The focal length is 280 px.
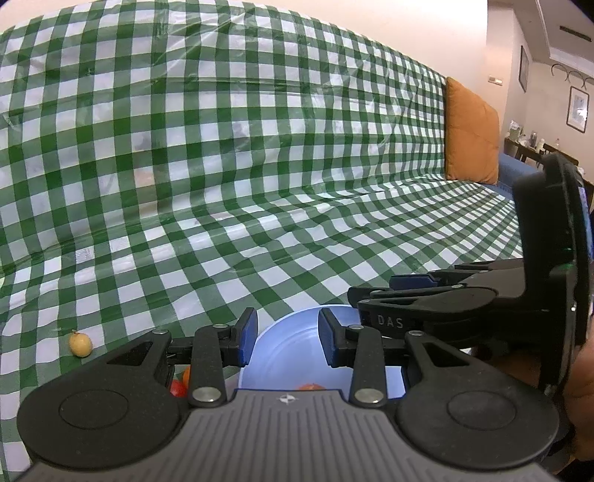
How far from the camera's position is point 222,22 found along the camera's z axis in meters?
0.368

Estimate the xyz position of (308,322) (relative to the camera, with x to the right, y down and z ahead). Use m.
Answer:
(0.020, 0.080, 0.287)

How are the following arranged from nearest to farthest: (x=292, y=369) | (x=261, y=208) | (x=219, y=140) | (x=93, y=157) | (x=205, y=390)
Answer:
(x=205, y=390) → (x=292, y=369) → (x=93, y=157) → (x=219, y=140) → (x=261, y=208)

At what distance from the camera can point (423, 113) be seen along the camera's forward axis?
31.30 inches

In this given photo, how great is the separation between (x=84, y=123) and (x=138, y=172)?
12.6 centimetres

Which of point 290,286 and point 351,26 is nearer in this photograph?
point 290,286

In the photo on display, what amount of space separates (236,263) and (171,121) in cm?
25.7

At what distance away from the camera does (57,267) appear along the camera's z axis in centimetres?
30.9

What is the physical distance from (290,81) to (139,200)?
372mm

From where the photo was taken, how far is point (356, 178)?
66.9 centimetres

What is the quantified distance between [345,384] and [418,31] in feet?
4.466

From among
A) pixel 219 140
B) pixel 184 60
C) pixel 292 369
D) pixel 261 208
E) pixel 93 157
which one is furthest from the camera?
pixel 261 208

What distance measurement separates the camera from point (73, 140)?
0.292m

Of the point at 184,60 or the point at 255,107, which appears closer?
the point at 184,60

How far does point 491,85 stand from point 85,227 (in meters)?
3.416

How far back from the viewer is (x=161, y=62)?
0.335m

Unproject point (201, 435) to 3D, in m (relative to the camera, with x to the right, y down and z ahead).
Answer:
(-0.019, 0.040, 0.046)

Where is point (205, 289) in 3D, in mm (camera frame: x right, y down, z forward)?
(-101, 51, 319)

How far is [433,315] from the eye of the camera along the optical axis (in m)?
0.115

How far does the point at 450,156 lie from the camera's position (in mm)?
918

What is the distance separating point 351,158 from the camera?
64.5 cm

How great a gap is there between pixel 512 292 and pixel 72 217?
0.507m
